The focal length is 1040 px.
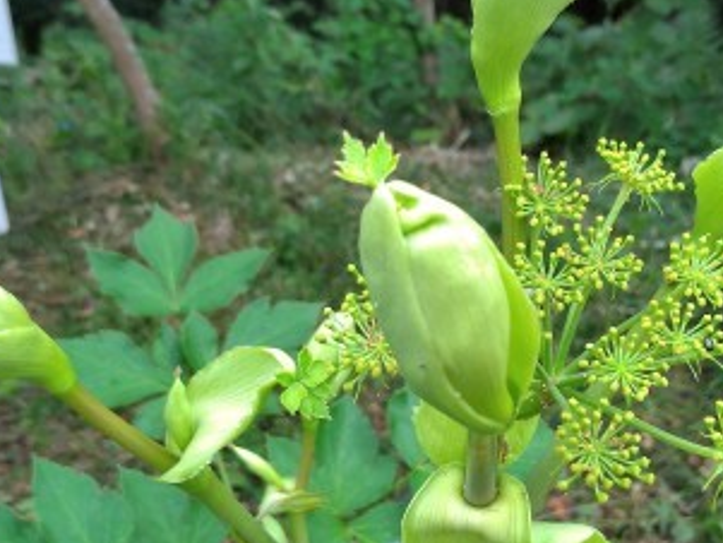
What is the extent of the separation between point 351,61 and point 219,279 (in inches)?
114

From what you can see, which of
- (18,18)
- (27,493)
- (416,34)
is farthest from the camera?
(18,18)

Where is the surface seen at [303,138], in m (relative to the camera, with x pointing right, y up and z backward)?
(-0.18, 0.43, -3.44)

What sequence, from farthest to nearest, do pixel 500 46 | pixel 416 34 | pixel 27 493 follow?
pixel 416 34 > pixel 27 493 > pixel 500 46

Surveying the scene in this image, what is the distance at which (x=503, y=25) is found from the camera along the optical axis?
54 centimetres

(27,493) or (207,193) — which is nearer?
(27,493)

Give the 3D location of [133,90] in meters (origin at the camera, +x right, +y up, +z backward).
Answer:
(-0.61, 0.48, -2.88)

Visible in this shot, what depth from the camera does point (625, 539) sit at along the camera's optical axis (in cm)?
197

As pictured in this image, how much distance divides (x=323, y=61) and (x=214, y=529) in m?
2.93

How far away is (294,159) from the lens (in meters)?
3.14

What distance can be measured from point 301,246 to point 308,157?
678mm

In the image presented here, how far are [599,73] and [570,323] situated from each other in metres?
2.83

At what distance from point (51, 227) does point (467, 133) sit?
1.41 m

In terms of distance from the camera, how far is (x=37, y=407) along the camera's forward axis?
228 centimetres

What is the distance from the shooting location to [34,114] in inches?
140

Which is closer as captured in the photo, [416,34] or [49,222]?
[49,222]

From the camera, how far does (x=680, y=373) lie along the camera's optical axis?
86.6 inches

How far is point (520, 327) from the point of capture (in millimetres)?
463

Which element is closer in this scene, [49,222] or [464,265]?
[464,265]

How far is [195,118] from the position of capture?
3.29 metres

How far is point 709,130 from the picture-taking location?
288 cm

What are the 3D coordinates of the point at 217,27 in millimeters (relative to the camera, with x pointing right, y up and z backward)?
(-538, 917, -4047)

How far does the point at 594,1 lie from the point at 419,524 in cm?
548
